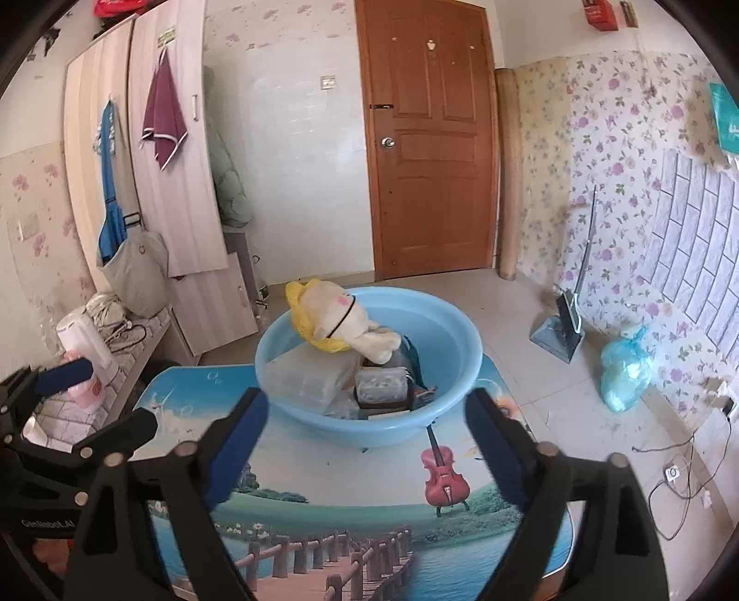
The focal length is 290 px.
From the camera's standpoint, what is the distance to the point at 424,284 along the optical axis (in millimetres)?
1807

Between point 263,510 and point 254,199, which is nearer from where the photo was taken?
point 263,510

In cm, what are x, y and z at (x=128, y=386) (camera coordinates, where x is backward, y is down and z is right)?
(-61.6, 22.8, -72.4)

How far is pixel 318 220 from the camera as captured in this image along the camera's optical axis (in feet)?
5.274

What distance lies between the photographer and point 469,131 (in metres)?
1.432

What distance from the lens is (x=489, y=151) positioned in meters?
1.513

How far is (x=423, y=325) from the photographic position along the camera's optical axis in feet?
1.266

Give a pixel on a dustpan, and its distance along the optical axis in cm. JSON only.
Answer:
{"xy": [559, 326], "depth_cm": 122.6}

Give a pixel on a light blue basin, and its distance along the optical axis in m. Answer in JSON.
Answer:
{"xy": [462, 342], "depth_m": 0.317}

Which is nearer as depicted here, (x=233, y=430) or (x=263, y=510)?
(x=233, y=430)

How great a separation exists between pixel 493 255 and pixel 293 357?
199.1cm

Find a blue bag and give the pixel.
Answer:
(624, 372)

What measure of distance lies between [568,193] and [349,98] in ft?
4.281

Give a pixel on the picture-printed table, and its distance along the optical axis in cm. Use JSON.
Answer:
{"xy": [370, 523], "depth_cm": 21.2}

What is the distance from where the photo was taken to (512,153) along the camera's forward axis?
140.1cm

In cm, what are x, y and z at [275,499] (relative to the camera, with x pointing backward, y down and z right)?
(-23.4, 19.3, -9.3)

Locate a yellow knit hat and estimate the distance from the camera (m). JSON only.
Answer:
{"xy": [298, 309], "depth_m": 0.278}

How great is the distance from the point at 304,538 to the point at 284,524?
0.085ft

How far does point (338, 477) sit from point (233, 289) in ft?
3.391

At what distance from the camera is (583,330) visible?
1.070m

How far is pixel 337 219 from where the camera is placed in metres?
1.623

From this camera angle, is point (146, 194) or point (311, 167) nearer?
point (146, 194)

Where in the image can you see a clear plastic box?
(305, 377)
